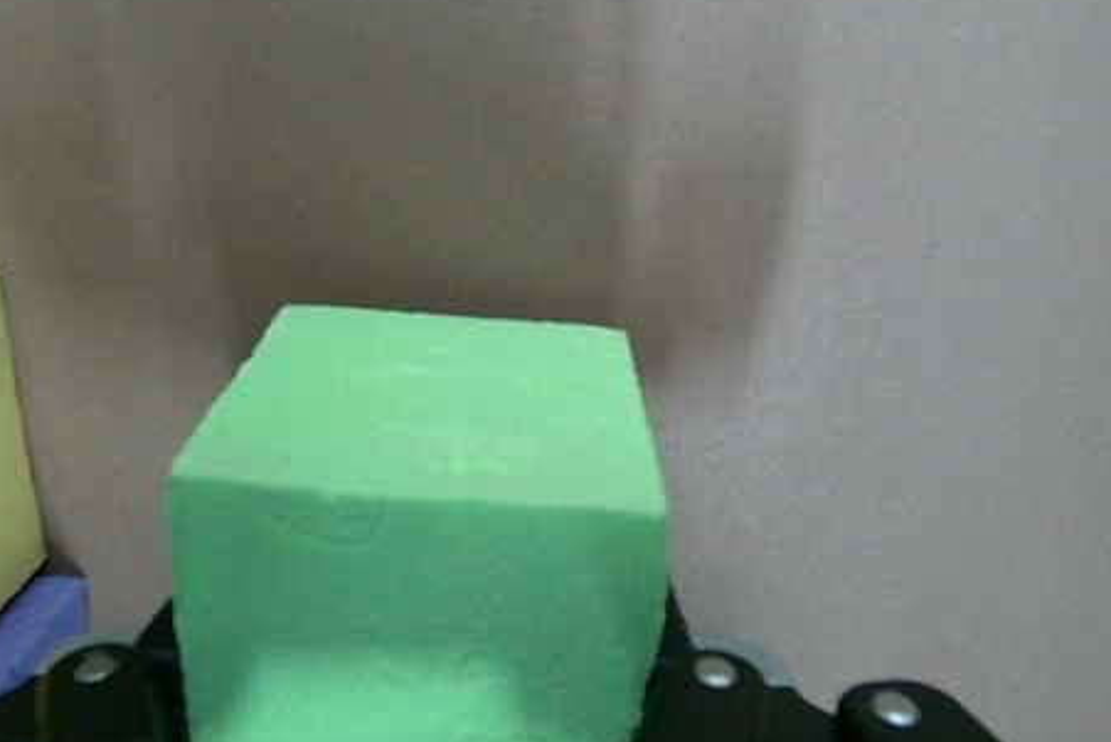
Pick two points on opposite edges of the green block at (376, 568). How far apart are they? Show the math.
True span ≈ 5.8 cm
Edges: (176, 568), (666, 568)
Span in pixels = 666 − 176 = 490 px
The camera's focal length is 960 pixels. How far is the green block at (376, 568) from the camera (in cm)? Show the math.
Depth = focal length × true span ÷ span in pixels = 960 × 5.8 ÷ 490 = 11.4 cm
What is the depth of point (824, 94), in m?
0.16
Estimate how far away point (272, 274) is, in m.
0.18
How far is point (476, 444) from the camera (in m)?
0.12
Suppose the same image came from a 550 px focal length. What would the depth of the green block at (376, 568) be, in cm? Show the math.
Depth = focal length × true span ÷ span in pixels = 550 × 5.8 ÷ 490 = 6.5 cm
